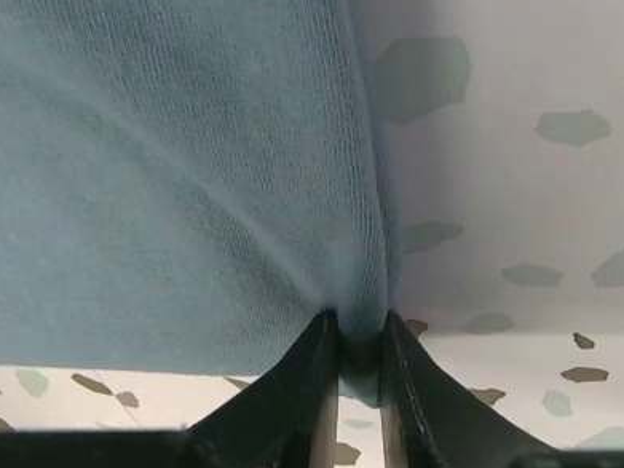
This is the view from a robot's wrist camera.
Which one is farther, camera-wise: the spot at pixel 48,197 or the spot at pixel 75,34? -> spot at pixel 48,197
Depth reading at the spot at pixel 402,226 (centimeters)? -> 12.6
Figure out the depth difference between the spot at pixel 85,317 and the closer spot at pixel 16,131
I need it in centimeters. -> 3.4
